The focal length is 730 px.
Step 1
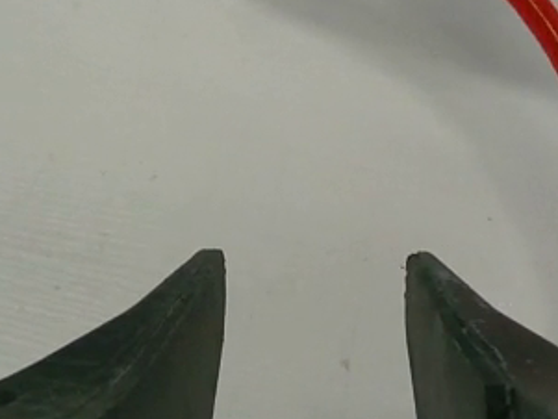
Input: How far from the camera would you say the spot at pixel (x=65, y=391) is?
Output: 8.1cm
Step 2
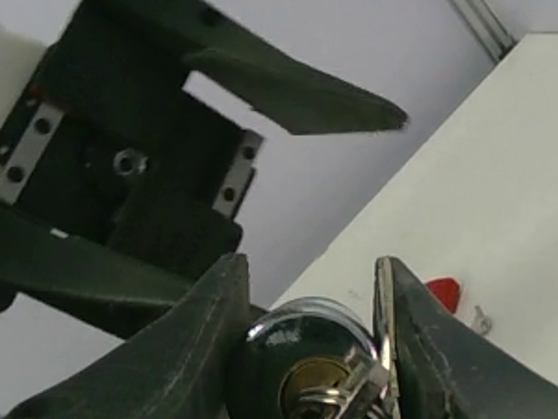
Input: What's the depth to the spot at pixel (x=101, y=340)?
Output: 92.7cm
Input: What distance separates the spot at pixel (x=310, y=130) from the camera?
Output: 27.9cm
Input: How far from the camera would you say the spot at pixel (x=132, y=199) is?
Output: 27.4cm
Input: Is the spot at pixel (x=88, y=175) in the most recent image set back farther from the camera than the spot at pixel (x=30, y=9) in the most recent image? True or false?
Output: False
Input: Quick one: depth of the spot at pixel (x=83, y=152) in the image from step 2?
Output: 27.1cm
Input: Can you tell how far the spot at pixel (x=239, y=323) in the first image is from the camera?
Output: 32.6cm
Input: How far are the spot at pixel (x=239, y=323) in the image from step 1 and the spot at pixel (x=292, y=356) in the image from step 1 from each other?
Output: 2.7cm
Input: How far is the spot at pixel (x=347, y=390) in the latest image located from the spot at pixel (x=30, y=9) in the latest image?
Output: 79.9cm
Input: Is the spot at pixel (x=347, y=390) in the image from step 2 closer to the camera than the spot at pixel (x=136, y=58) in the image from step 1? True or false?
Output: True
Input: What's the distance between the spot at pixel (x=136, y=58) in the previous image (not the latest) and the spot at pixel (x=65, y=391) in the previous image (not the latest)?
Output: 31.4cm
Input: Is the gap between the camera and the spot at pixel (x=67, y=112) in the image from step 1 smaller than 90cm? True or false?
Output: True
